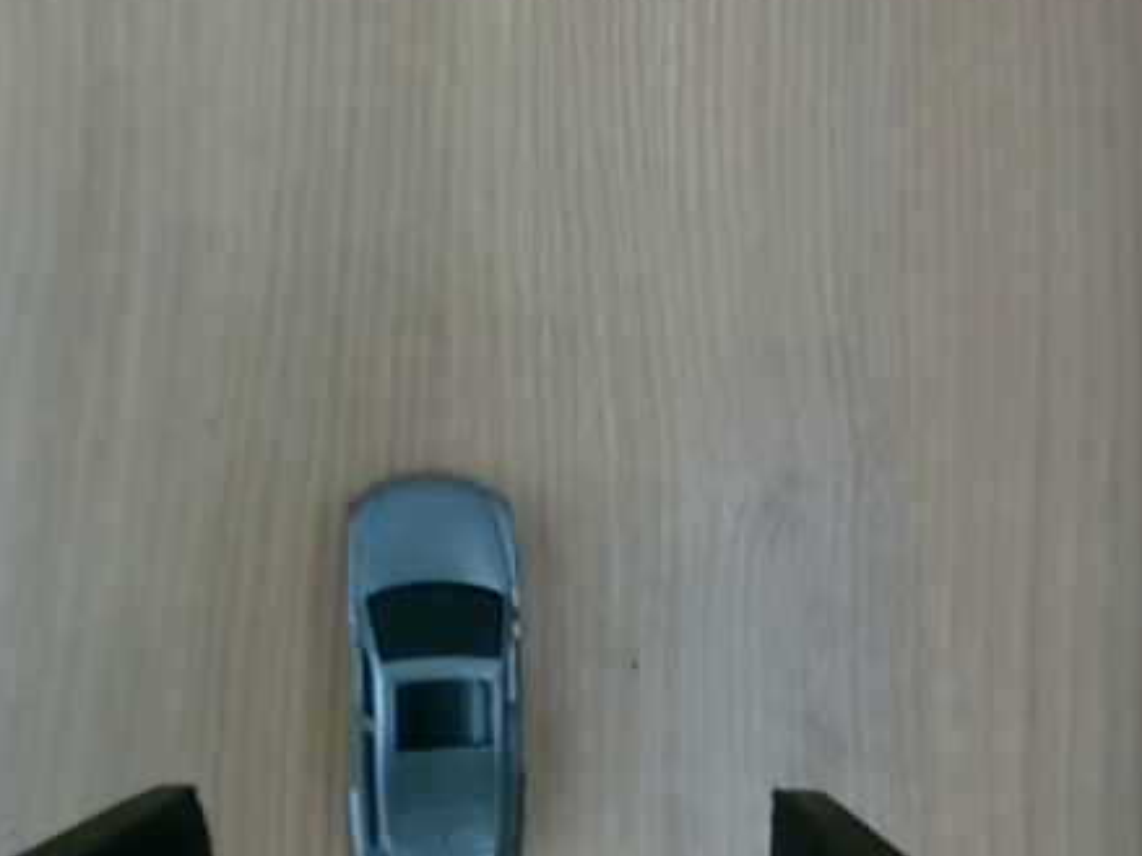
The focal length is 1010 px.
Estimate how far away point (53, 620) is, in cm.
15.6
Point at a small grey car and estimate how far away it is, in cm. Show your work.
Pixel: (433, 537)
Endpoints: (353, 695), (519, 693)
Apparent size = sqrt((519 - 353)**2 + (695 - 693)**2) = 166 px
Real size ~ 2.4 cm
Depth = focal length * real size / apparent size = 1010 * 2.4 / 166 = 14.6 cm
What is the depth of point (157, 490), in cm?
16.0
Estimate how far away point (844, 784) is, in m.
0.179
